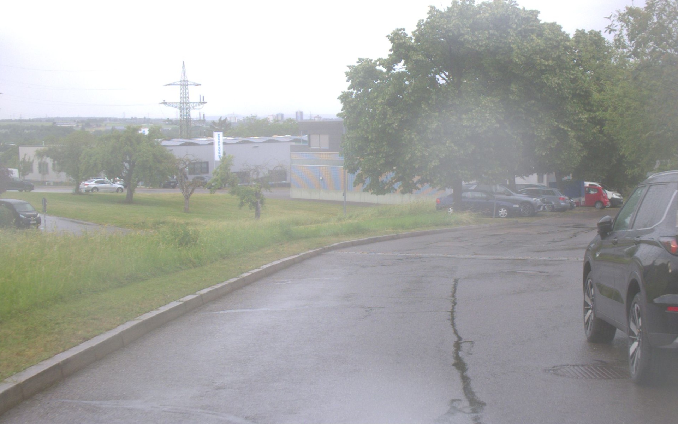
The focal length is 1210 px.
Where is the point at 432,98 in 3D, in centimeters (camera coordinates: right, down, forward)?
(378, -427, 4783)

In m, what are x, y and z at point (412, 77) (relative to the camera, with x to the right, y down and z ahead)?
(3.00, -5.15, 48.04)

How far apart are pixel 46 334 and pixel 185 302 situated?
360 centimetres

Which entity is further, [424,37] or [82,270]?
[424,37]

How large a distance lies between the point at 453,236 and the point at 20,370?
87.3 ft

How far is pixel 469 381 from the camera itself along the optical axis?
9.93 meters

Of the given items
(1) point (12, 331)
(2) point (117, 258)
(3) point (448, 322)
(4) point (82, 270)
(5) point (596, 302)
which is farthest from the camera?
(2) point (117, 258)

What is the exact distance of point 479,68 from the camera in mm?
51431

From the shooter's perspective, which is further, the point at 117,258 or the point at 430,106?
the point at 430,106

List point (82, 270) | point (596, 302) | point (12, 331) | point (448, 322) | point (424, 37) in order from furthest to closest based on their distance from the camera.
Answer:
point (424, 37) → point (82, 270) → point (448, 322) → point (596, 302) → point (12, 331)

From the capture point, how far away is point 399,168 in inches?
1860

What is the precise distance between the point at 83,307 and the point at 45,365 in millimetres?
3971

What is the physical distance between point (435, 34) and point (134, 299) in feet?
114

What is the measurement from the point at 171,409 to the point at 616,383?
3.74m

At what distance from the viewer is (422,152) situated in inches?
1816

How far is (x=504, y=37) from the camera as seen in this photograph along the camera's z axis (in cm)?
4855

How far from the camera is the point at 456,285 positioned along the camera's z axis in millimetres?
19173

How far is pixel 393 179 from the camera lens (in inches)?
1890

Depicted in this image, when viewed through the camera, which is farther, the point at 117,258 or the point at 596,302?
the point at 117,258

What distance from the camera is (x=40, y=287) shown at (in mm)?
13791

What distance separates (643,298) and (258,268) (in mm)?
11980

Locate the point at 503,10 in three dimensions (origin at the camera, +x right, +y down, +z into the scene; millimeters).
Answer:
(6600, -7758, 47949)

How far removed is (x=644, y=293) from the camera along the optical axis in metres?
9.77
